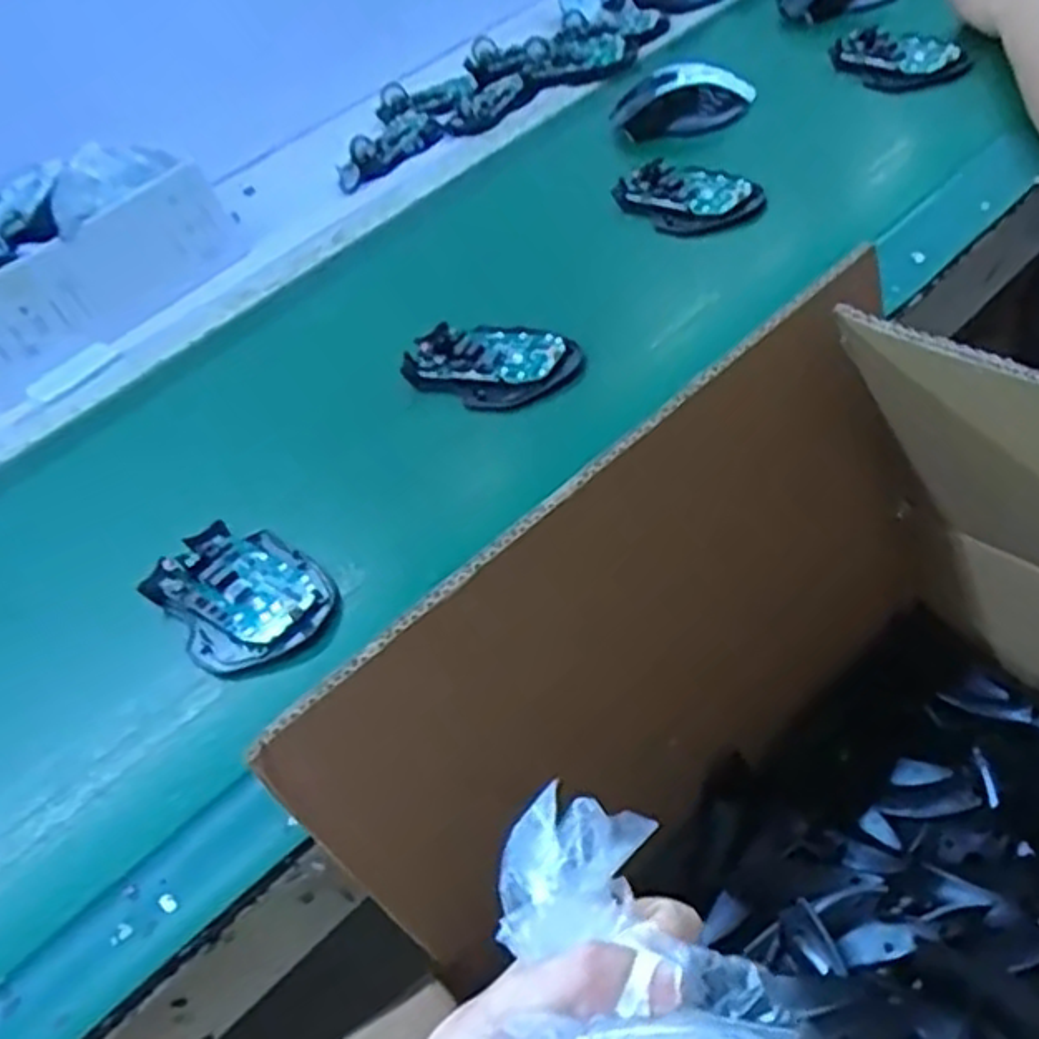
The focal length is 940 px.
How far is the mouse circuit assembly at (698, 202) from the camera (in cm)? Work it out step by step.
Edge pixels: (614, 186), (760, 214)
Real span ≈ 10.5 cm
Span in pixels = √((760 − 614)² + (214 − 186)²) = 149 px
Distance = focal length × real span ÷ span in pixels = 940 × 10.5 ÷ 149 = 66.2 cm
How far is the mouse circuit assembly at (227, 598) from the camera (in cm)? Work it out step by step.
Edge pixels: (194, 535), (290, 655)
Real span ≈ 8.1 cm
Span in pixels = √((290 − 194)² + (655 − 535)²) = 154 px
Distance = focal length × real span ÷ span in pixels = 940 × 8.1 ÷ 154 = 49.4 cm
